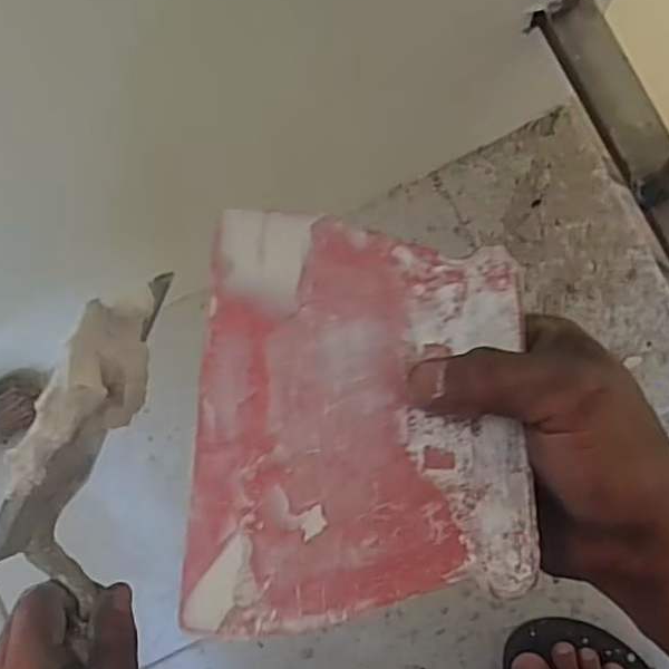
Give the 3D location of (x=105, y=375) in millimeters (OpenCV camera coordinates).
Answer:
(-94, 19, 285)

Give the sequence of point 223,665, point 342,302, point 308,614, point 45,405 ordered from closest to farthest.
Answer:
point 308,614 → point 45,405 → point 342,302 → point 223,665

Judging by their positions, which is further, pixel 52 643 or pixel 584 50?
pixel 584 50

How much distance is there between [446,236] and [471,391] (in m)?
0.386

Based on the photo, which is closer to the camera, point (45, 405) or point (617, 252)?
point (45, 405)

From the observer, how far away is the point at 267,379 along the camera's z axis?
0.867 ft

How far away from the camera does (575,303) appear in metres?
0.589

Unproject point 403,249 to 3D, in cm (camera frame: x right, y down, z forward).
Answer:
(2.8, -3.2, 29.3)

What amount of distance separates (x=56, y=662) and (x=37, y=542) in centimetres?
5.8

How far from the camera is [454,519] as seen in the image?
23.9 cm

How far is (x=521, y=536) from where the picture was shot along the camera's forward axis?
9.26 inches

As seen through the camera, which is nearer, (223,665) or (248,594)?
(248,594)

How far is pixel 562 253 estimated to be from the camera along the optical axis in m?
0.604

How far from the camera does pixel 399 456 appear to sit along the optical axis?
0.250 m

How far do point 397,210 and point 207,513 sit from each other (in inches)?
16.89

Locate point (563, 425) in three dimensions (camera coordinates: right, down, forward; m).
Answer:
(0.077, 0.032, 0.232)

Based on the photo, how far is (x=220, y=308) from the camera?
28.0cm

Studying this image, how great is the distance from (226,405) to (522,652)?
38.4 centimetres

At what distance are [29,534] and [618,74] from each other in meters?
0.441

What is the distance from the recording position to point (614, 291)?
1.950 feet

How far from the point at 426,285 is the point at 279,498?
105 millimetres

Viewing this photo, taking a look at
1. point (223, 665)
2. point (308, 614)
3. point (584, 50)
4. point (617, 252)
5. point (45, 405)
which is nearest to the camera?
point (308, 614)

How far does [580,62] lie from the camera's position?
0.475m
